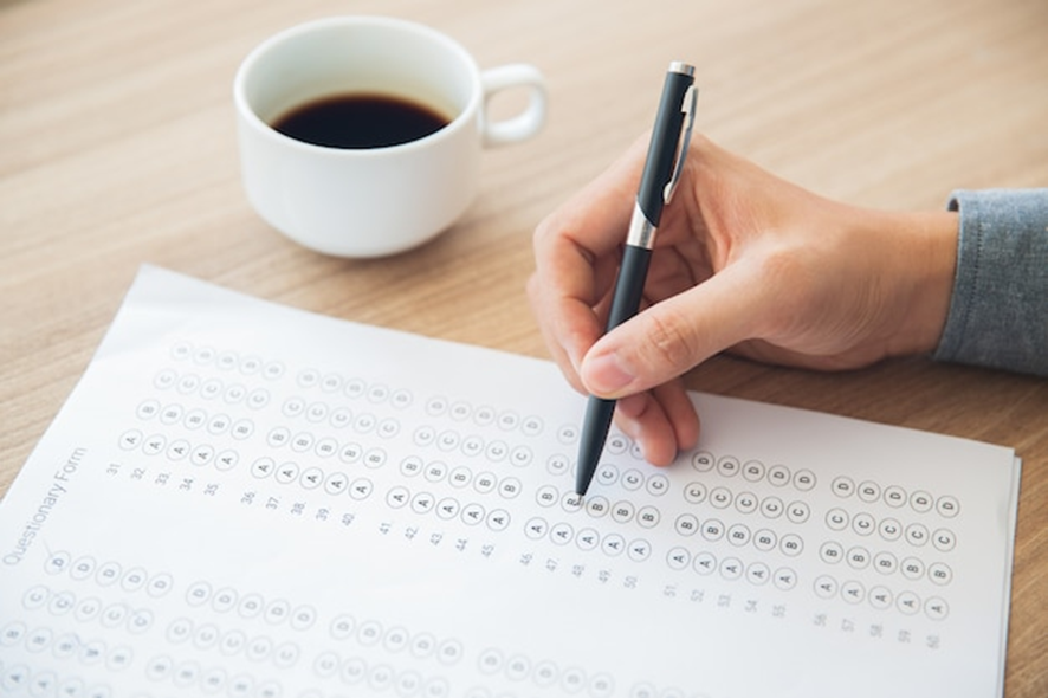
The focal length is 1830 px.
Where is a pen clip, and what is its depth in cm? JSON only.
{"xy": [684, 141], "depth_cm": 55.8}
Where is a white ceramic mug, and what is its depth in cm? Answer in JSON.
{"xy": [370, 175], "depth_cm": 58.4}
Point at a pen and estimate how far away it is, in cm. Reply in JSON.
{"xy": [642, 243], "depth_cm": 54.8}
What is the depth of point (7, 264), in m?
0.611
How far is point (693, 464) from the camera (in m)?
0.562
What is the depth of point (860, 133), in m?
0.674
